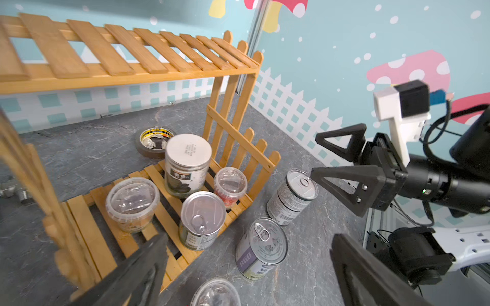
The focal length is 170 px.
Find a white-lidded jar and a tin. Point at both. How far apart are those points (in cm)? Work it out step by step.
White-lidded jar: pixel (133, 198), depth ≈ 26.8 cm
Tin: pixel (261, 251), depth ≈ 28.1 cm
Offset in the image plane ≈ 21.8 cm
Depth offset = 28.1 - 26.8 = 1.3 cm
Total distance = √(offset in the image plane² + depth offset²) = √(21.8² + 1.3²) = 21.8 cm
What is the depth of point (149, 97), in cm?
57.6
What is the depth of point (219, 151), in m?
0.527
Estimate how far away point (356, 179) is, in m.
0.212
